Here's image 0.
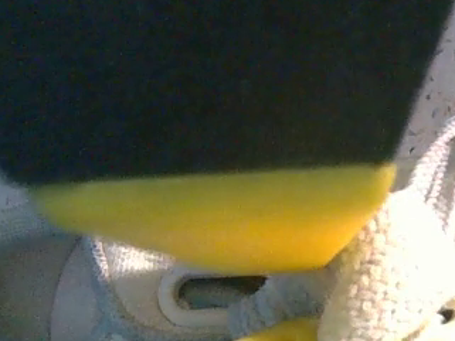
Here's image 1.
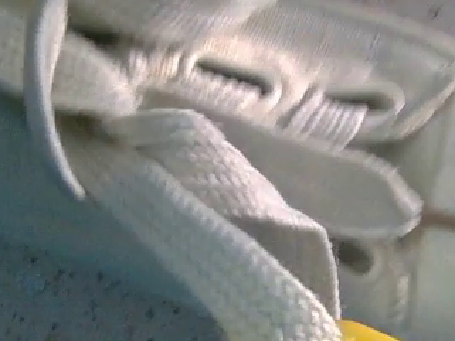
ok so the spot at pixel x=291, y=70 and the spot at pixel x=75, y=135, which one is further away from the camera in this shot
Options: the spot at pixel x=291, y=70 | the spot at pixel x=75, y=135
the spot at pixel x=291, y=70
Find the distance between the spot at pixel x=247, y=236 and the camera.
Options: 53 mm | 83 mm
83 mm
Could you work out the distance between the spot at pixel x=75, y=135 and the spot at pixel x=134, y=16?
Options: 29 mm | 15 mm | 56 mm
29 mm
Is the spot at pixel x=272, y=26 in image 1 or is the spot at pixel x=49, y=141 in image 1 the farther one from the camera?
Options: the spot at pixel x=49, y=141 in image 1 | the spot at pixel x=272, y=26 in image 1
the spot at pixel x=272, y=26 in image 1
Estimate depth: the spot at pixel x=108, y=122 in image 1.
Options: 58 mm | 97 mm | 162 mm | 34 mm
97 mm
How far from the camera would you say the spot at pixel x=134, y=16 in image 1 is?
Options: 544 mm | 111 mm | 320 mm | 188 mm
111 mm
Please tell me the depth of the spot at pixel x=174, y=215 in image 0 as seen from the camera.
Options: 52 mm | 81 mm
52 mm
